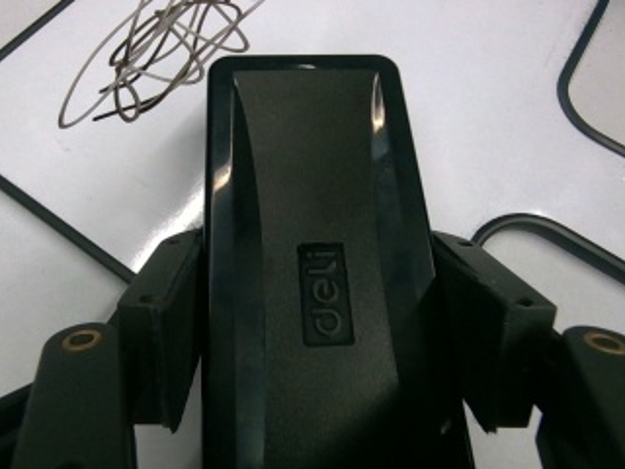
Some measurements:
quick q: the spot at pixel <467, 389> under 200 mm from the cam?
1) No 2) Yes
2
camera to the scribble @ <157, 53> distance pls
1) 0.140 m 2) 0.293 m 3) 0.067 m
1
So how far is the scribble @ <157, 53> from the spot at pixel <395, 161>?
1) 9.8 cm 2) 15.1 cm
1
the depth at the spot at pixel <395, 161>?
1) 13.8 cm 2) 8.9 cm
2
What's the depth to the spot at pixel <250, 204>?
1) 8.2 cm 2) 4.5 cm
1
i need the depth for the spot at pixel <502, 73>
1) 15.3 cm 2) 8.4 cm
1
